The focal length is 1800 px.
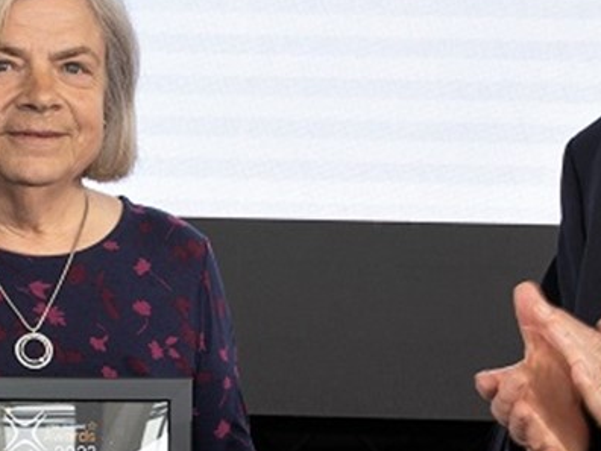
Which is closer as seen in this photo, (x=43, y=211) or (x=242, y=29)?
(x=43, y=211)

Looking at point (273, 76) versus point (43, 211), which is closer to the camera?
point (43, 211)

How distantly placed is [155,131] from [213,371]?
1505 mm

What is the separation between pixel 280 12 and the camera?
4077 millimetres

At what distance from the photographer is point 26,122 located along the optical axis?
2.53 meters

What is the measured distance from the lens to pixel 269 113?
13.4 ft

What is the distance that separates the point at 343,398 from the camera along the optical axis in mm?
4195

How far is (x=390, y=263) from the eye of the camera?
13.6 ft

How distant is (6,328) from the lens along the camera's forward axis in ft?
8.22

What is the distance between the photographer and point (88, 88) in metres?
2.59

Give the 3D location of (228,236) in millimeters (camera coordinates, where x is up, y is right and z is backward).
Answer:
(-24, -165, -4109)

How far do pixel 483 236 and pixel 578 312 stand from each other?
1734 millimetres

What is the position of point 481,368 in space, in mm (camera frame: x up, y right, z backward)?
(-321, 405, -4165)

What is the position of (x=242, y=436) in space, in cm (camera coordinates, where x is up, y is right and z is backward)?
(-31, -9, -268)

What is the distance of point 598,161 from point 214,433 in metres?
0.67

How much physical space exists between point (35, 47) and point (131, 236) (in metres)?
0.32

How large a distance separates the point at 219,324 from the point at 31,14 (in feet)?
1.75

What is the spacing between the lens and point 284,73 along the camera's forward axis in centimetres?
408

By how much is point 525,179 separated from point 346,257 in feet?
1.44

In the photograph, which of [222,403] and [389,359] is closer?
[222,403]

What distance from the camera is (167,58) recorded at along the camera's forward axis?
407cm
